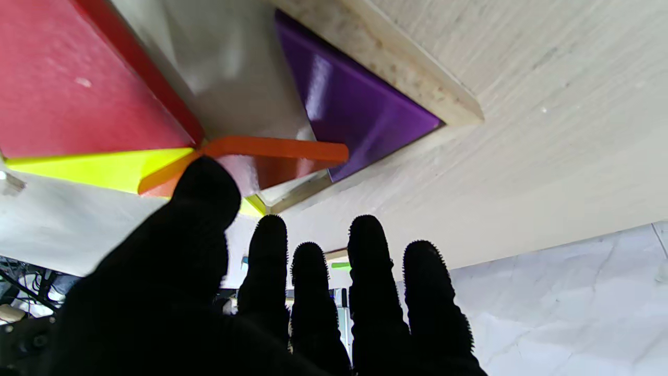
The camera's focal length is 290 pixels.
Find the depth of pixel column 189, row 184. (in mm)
Depth: 89 mm.
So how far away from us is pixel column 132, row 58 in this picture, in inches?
Approximately 3.2 in.
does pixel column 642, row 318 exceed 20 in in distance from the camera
no
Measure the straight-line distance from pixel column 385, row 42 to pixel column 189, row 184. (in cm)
Roughly 7.1 cm.
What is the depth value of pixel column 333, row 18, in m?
About 0.072 m.
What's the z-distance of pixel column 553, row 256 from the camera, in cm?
42.2 cm from the camera.
